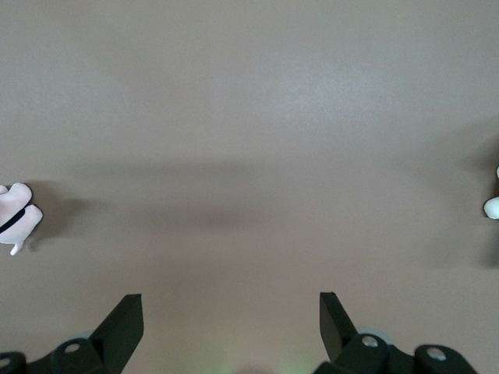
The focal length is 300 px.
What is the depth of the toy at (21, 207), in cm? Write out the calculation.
Actual span ≈ 13.9 cm
Edge pixels: (21, 183), (21, 248)
Apparent span = 248 − 183 = 65 px
Distance from the camera = focal length × actual span ÷ apparent span = 300 × 13.9 ÷ 65 = 64.2 cm
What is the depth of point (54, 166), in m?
0.608
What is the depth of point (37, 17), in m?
0.550
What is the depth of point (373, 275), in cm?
61.1
